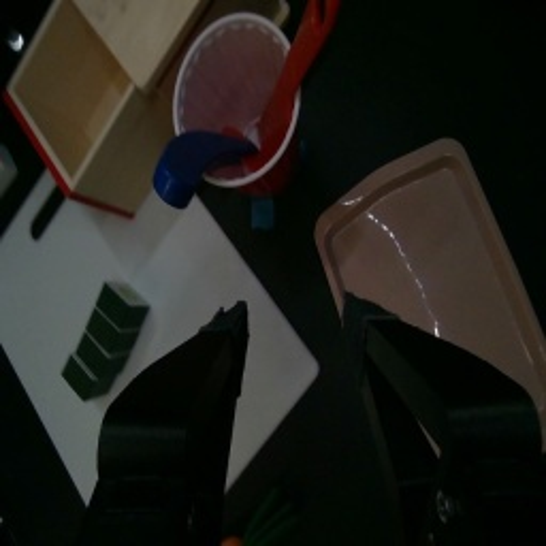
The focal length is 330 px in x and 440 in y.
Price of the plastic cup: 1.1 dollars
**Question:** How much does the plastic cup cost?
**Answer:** 1.1 dollars

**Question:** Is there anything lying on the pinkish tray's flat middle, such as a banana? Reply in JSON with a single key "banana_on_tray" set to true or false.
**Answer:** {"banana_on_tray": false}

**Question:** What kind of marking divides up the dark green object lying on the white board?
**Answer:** It has thin, pale lines running across it that split it into segments.

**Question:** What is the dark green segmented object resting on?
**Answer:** The white board

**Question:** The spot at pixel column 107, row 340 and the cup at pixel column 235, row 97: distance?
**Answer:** 8.9 in

